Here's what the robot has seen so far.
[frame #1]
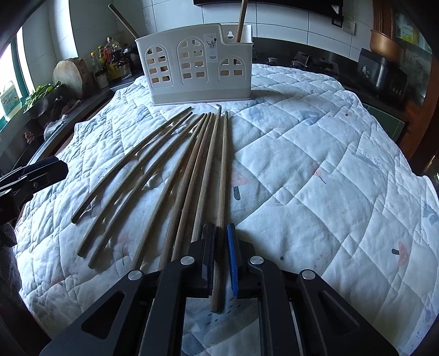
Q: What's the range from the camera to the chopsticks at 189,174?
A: 15.8 cm
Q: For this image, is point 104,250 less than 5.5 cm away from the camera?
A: No
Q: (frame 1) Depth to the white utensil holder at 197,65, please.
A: 21.7 cm
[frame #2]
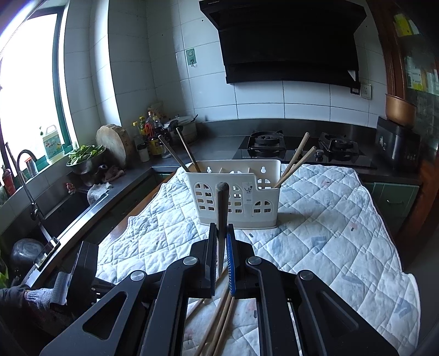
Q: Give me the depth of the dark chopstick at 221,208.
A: 10.1 cm
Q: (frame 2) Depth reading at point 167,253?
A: 33.9 cm
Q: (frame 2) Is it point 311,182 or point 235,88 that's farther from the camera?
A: Point 235,88
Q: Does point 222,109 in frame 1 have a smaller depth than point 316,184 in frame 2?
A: Yes
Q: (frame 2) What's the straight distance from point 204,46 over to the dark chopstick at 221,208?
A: 126.8 cm
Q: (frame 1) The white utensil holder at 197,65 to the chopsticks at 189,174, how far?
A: 19.2 cm
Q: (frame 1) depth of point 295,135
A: 19.8 cm
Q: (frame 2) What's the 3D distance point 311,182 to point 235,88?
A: 84.5 cm
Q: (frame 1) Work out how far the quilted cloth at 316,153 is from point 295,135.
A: 3.9 cm
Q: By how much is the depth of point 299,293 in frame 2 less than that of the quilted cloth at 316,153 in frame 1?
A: 11.5 cm
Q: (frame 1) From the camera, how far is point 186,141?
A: 19.7 cm
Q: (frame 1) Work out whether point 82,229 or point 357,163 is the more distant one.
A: Point 357,163
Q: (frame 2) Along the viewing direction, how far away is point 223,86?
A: 101.3 cm
